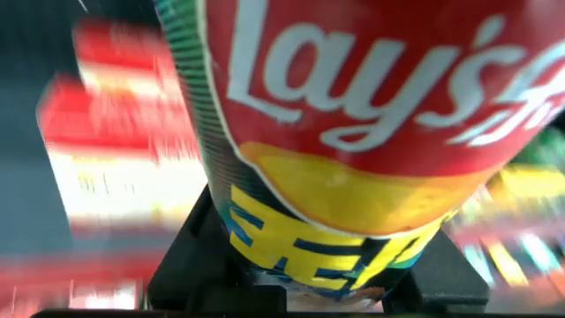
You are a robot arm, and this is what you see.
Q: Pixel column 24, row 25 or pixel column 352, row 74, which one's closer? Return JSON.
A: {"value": "pixel column 352, row 74"}
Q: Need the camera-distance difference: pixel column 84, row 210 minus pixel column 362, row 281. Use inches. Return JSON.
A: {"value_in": 8.5}
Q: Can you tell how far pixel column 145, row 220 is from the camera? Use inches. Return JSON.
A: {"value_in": 12.5}
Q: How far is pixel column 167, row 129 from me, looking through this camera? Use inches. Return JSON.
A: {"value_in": 9.7}
